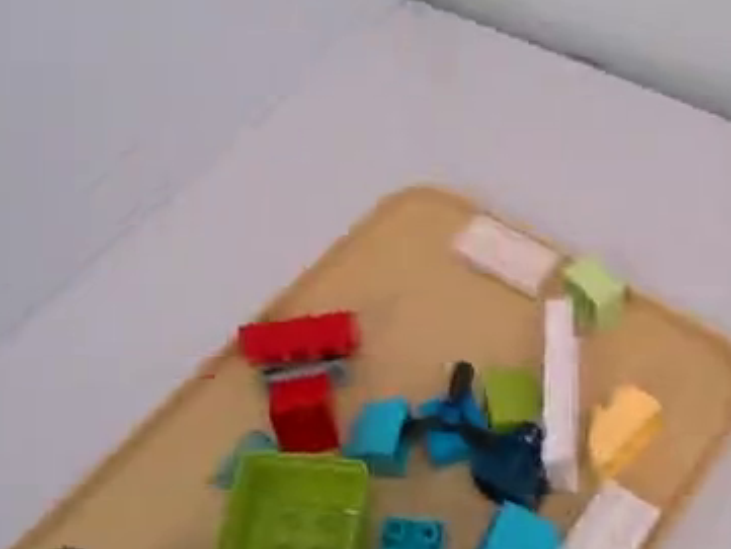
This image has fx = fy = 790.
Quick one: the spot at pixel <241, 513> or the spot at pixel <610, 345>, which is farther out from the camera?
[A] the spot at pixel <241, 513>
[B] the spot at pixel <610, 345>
[B] the spot at pixel <610, 345>
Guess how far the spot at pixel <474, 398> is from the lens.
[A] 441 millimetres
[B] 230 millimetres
[A] 441 millimetres
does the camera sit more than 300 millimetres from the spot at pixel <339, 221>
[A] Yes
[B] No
[A] Yes
